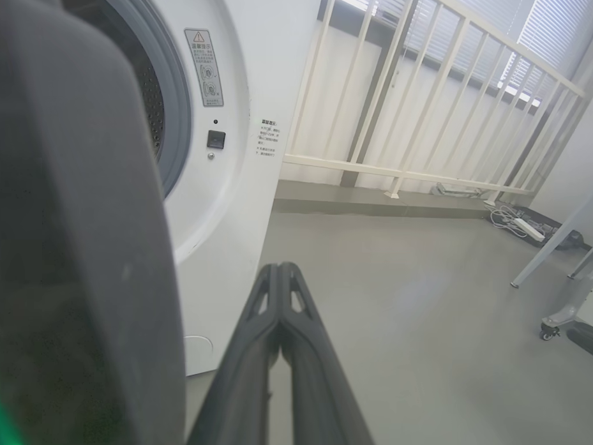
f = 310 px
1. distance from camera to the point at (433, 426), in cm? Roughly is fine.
It's roughly 58 centimetres from the lens.
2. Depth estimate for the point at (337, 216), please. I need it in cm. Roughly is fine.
136 centimetres.
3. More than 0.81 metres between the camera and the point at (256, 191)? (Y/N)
N
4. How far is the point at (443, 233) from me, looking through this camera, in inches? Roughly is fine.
The point at (443, 233) sits about 57 inches away.
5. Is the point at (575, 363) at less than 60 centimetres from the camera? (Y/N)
N
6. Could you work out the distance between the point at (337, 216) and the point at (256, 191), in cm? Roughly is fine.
It's about 97 centimetres.
